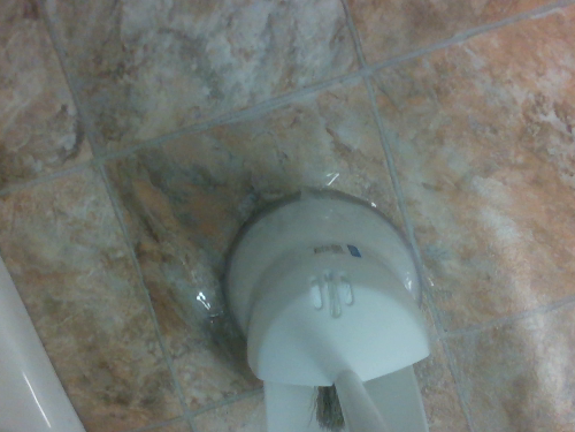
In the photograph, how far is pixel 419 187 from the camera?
0.37 m

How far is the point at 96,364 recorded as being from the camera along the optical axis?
379mm

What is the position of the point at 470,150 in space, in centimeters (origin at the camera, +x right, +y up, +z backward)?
(9.5, 3.4, -36.6)

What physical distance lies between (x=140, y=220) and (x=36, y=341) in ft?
0.29

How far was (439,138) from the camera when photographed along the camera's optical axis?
1.195 ft

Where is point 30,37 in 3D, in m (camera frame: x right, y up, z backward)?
(-0.128, 0.089, -0.348)

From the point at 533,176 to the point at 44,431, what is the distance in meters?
0.29

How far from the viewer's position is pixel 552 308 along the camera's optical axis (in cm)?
38.2

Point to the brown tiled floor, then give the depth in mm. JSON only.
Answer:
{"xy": [491, 131], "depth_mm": 364}

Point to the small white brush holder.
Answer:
(329, 300)

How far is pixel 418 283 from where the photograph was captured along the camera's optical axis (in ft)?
1.22

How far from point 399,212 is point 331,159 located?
46 millimetres

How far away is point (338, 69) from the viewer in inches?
14.03

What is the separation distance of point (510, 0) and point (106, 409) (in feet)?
0.99

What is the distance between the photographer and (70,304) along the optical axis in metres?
0.37

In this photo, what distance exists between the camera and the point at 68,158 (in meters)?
0.36
